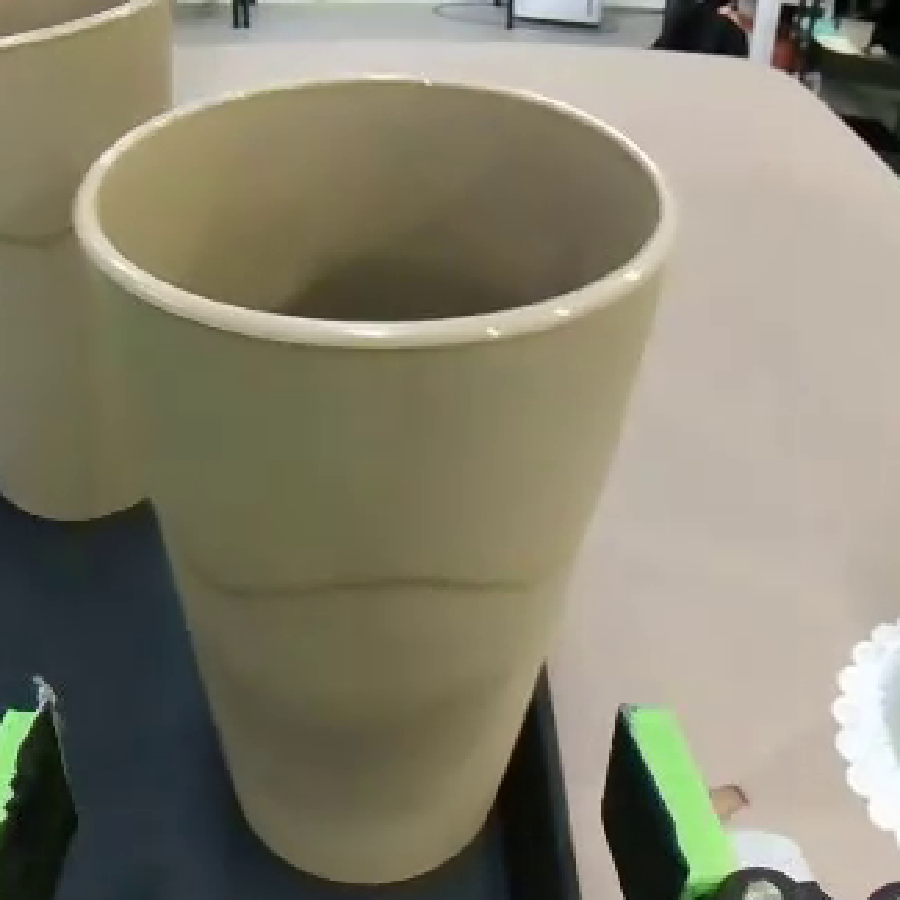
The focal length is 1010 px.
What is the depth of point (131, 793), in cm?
23.8
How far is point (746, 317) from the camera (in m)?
0.40
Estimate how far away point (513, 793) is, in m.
0.23
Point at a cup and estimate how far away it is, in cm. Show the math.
Position in the image: (380, 289)
Edge pixels: (336, 80), (516, 734)
Size in pixels = sqrt((516 - 336)^2 + (734 - 80)^2) = 678 px
Real size: about 12.9 cm
Depth = focal length * real size / size in pixels = 1010 * 12.9 / 678 = 19.2 cm
